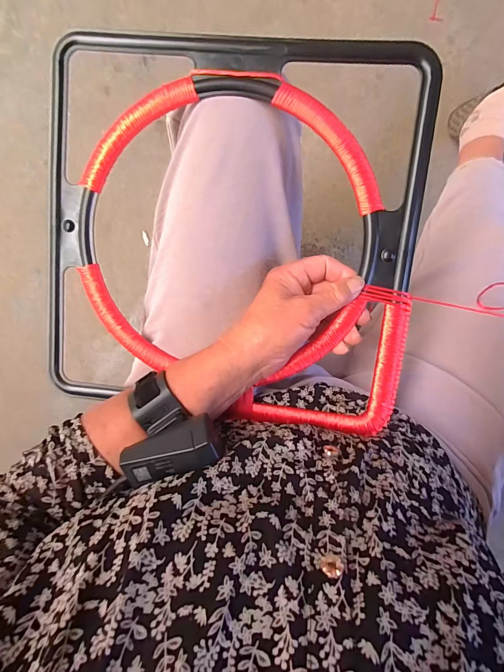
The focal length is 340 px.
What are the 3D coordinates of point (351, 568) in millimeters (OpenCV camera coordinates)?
(54, 128, 186)

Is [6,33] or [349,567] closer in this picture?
[349,567]

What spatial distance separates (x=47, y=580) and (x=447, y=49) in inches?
41.86

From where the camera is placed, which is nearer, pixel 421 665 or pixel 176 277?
pixel 421 665

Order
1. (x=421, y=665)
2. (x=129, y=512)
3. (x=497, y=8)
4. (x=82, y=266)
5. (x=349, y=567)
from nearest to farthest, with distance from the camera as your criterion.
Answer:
(x=421, y=665) → (x=349, y=567) → (x=129, y=512) → (x=82, y=266) → (x=497, y=8)

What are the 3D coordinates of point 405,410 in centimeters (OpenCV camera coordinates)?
(16.7, 8.1, 36.9)

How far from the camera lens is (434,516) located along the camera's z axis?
24.3cm

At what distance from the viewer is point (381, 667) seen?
0.148m

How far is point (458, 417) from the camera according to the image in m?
0.363

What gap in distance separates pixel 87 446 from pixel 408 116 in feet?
2.913

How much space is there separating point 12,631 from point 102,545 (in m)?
0.051

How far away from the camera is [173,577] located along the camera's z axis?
6.83 inches

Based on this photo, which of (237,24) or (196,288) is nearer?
(196,288)

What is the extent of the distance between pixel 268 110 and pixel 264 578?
0.337 m

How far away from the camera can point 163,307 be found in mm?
317

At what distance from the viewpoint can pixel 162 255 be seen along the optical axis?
316mm

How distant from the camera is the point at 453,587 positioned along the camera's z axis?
0.583 feet

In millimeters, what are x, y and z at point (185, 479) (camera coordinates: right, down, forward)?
(-43, 92, 218)

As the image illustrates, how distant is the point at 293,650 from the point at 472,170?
69.7 centimetres

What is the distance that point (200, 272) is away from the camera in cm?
30.3

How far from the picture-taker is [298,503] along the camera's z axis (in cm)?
22.0

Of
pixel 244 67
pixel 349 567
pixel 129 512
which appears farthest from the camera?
pixel 244 67

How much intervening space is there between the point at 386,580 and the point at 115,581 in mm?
142
